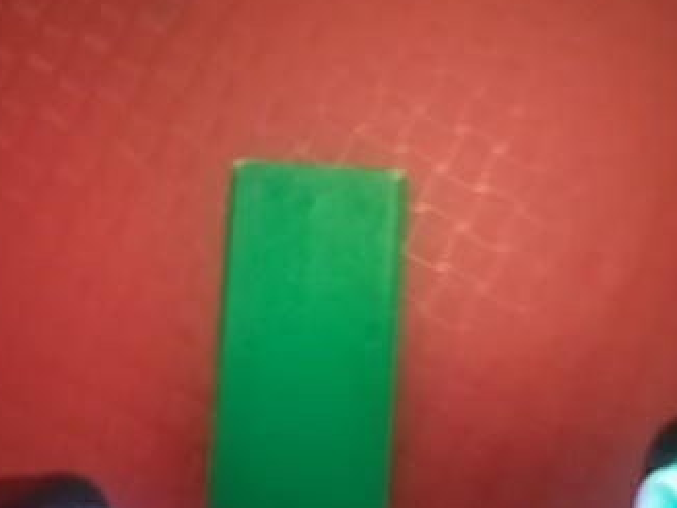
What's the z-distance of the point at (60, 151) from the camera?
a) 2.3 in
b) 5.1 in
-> b) 5.1 in
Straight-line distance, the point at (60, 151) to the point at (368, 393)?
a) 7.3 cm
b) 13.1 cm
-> a) 7.3 cm
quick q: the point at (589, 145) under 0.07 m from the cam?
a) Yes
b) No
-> b) No
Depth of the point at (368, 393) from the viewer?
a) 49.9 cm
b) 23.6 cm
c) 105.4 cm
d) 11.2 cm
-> d) 11.2 cm
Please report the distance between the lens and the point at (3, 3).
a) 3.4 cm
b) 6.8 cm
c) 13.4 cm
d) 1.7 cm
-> c) 13.4 cm
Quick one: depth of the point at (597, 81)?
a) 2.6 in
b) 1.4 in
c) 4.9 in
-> c) 4.9 in
